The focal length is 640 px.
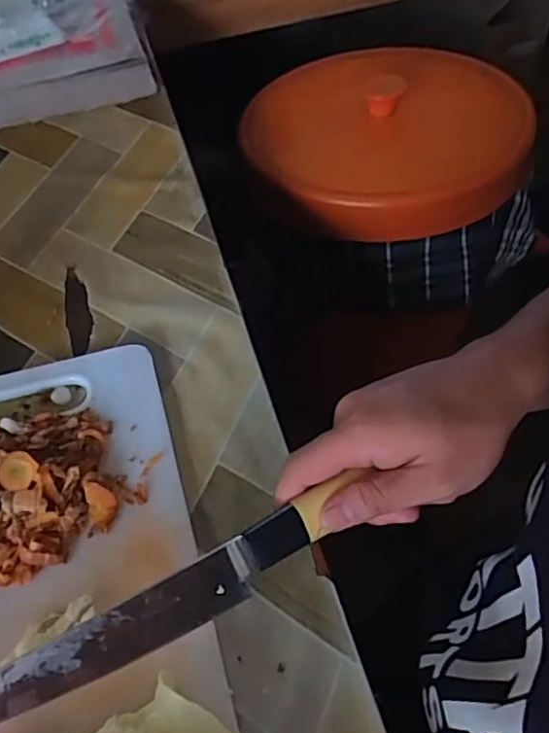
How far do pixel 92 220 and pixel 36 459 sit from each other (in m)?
0.247

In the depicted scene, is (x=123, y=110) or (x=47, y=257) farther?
(x=123, y=110)

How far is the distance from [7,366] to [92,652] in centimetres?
24.3

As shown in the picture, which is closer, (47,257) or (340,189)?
(47,257)

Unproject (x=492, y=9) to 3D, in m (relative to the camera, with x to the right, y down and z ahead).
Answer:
(0.373, -0.616, 1.174)

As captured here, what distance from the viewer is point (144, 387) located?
1.410 feet

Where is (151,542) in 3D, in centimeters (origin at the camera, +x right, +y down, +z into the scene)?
(-7.2, 10.2, 36.1)

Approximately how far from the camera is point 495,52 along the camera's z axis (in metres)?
1.241

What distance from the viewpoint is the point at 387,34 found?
3.756ft

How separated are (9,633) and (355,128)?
62.6 cm

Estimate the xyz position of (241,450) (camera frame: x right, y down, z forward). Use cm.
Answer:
(-2.2, 5.4, 40.7)

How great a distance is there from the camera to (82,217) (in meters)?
0.546

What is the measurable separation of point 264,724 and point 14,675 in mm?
125

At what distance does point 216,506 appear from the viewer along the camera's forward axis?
384mm

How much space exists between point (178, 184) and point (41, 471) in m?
0.309

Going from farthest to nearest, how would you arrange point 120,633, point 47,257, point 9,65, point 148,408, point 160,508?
point 9,65 > point 47,257 > point 148,408 > point 160,508 > point 120,633

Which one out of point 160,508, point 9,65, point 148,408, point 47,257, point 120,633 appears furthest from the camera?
point 9,65

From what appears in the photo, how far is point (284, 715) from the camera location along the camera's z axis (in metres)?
0.314

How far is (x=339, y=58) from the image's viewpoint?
33.28 inches

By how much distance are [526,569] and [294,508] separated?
0.353 feet

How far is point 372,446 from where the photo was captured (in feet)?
0.971

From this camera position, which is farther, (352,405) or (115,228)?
(115,228)

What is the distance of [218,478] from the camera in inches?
15.60
